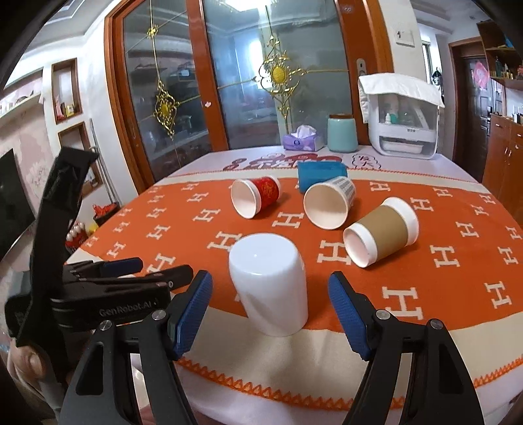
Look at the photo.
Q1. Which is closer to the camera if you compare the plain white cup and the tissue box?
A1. plain white cup

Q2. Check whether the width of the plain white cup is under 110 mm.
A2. Yes.

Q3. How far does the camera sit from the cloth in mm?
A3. 416

